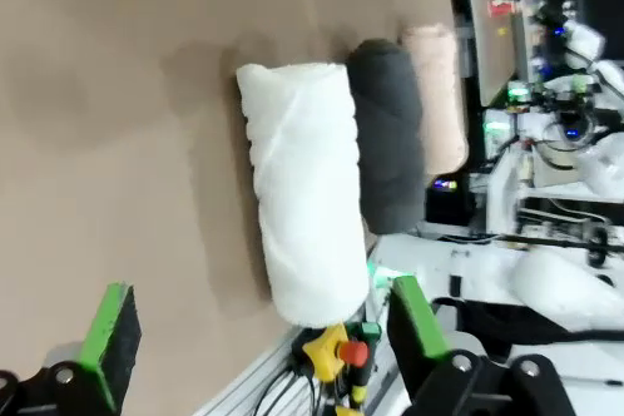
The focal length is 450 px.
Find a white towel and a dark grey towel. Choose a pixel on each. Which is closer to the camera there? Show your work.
White towel: at (297, 107), depth ≈ 30.6 cm
Dark grey towel: at (384, 82), depth ≈ 44.0 cm
Comparison: 30.6 < 44.0
Closer to the camera: white towel
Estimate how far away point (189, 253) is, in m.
0.32
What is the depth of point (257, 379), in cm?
61.5
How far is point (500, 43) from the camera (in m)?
1.99
